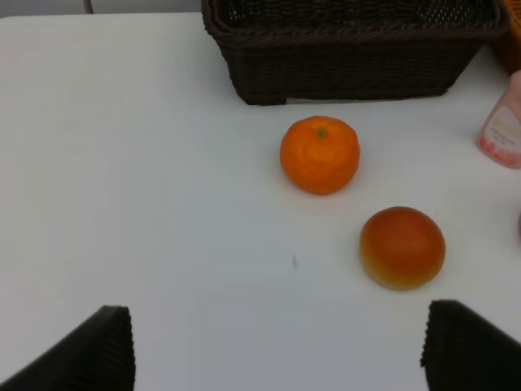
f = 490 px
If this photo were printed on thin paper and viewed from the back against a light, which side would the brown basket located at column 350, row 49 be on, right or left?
left
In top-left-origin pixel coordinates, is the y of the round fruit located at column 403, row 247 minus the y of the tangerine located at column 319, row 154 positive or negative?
positive
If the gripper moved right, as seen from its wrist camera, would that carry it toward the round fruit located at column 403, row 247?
yes
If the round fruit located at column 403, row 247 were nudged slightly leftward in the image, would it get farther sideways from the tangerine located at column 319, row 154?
no
